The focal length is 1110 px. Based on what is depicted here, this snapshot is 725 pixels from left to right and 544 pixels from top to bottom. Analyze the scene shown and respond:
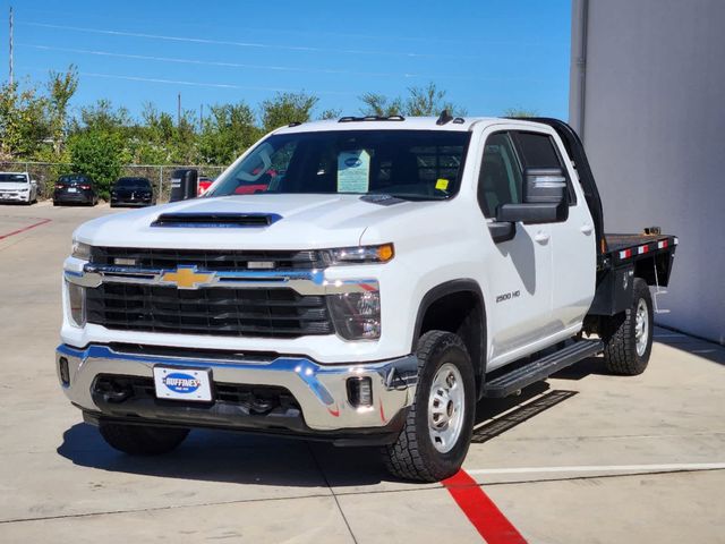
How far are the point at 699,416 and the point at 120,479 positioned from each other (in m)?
4.21

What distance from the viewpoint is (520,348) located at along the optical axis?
23.7ft

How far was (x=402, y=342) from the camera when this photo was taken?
5.57 metres

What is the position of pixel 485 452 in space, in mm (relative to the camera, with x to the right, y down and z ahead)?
(763, 1122, 6867)

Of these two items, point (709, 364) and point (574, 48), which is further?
point (574, 48)

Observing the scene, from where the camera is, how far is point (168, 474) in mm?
6461

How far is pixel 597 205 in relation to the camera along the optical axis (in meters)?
8.51

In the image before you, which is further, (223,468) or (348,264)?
(223,468)

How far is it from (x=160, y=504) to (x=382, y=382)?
1.39 m

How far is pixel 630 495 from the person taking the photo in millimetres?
5945

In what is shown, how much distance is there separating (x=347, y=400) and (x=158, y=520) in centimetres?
113

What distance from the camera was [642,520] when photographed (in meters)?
5.50

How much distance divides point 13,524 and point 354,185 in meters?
2.78

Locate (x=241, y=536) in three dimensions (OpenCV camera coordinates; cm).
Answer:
(-57, 126, 526)

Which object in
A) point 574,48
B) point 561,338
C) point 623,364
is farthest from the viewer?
point 574,48

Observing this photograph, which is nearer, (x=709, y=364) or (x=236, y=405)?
(x=236, y=405)

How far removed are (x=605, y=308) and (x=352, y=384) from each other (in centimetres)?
391

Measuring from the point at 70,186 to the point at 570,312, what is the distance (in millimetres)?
40627

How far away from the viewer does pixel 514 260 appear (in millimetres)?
6883

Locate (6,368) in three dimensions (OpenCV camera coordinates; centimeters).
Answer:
(-318, 86, 988)

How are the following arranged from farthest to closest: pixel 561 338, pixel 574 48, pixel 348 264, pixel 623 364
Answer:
1. pixel 574 48
2. pixel 623 364
3. pixel 561 338
4. pixel 348 264

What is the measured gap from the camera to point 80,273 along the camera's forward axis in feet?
20.0

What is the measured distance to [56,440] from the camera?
7.29m
